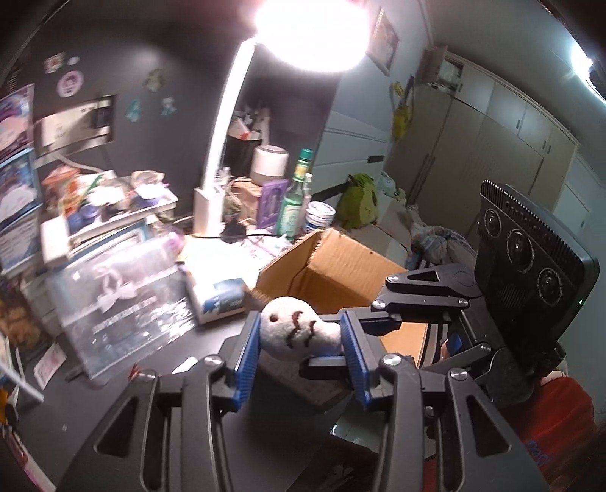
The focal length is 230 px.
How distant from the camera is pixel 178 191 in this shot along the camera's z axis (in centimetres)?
50.8

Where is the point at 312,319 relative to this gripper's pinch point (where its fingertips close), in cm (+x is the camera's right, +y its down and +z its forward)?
(0.6, -0.1, -1.2)

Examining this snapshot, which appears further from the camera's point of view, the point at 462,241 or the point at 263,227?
the point at 462,241

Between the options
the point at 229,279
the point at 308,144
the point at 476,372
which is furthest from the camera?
the point at 308,144

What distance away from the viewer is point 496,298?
0.333 feet

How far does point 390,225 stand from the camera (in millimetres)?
1366

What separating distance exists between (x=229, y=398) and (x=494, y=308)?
150 mm

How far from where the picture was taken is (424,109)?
1915 mm

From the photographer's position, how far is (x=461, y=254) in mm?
1274

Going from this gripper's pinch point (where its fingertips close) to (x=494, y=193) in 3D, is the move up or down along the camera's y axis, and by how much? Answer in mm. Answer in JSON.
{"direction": "up", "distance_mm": 69}

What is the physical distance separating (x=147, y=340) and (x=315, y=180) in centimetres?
77.0

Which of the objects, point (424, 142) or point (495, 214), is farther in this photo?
point (424, 142)

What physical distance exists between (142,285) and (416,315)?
361 mm

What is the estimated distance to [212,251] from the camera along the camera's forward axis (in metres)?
0.464

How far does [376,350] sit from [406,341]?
183 millimetres

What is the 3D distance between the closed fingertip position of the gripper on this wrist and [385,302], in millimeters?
52

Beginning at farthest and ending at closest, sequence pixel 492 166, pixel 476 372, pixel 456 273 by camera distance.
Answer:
pixel 492 166 > pixel 456 273 > pixel 476 372

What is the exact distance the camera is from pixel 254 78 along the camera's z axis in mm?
497

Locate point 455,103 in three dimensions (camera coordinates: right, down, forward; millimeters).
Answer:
(1668, -1653, 1705)

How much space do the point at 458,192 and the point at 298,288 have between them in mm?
2582

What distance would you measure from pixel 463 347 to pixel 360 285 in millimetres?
224

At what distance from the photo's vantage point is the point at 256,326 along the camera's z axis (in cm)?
11.2

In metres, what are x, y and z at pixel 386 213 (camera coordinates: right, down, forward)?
(0.577, -0.290, 1.502)

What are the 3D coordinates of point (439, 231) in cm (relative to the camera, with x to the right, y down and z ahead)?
(98.1, -17.0, 144.9)

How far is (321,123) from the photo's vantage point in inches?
20.25

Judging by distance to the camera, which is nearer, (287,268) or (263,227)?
(287,268)

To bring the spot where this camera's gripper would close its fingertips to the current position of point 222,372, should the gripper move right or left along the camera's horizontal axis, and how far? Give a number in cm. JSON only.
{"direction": "left", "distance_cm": 3.0}
